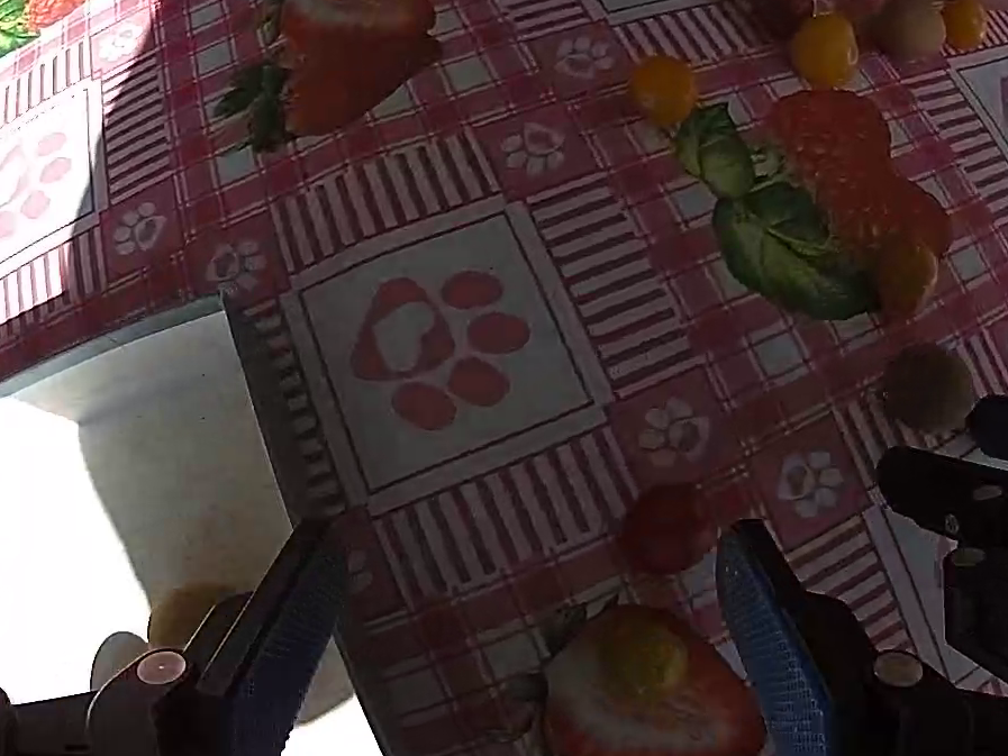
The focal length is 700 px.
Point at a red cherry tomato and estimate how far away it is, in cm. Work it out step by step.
Location: (664, 534)
Edge pixels: (665, 484), (665, 574)
Size in pixels = 574 - 484 = 90 px
True size ≈ 2.4 cm
Depth = focal length · true size / size in pixels = 700 · 2.4 / 90 = 18.7 cm
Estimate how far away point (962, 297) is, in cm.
19.2
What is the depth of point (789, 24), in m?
0.21
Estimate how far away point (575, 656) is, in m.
0.16
